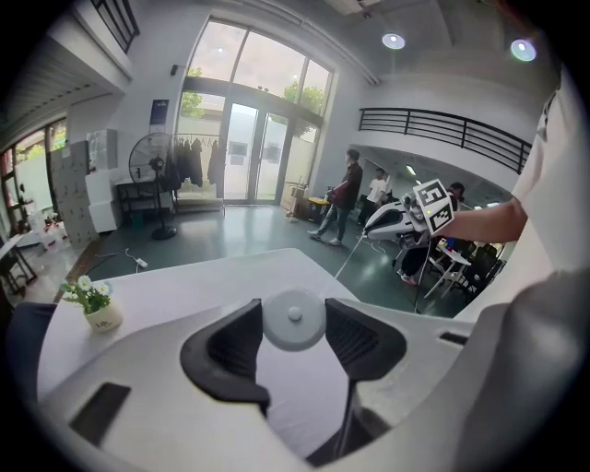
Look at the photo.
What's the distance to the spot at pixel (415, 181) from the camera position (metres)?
5.164 m
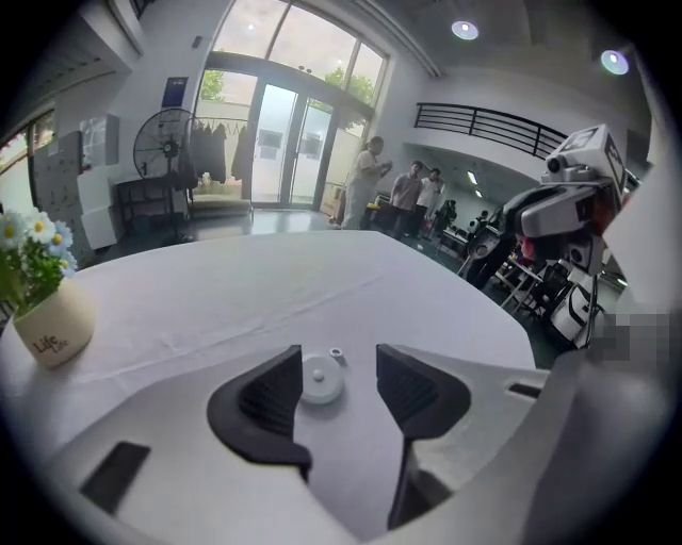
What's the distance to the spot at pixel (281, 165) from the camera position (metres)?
2.821 m
